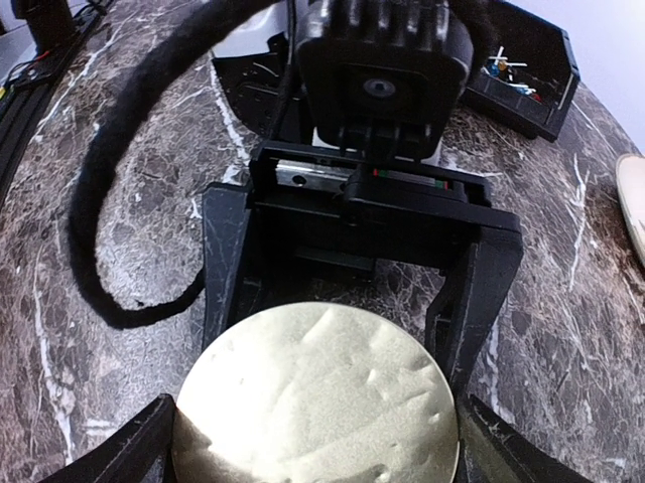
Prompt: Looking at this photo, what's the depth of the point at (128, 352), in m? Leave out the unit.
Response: 0.163

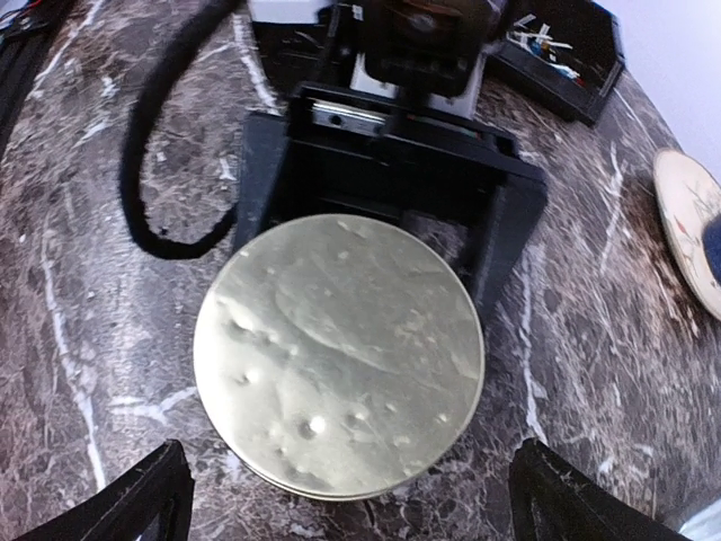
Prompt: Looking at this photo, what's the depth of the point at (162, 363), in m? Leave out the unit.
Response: 0.171

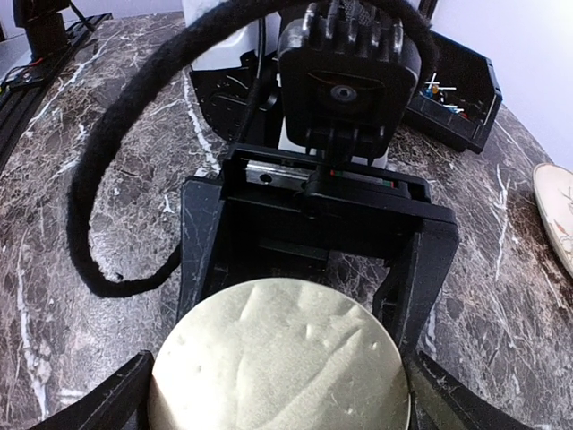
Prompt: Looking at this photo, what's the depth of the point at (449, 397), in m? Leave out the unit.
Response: 0.062

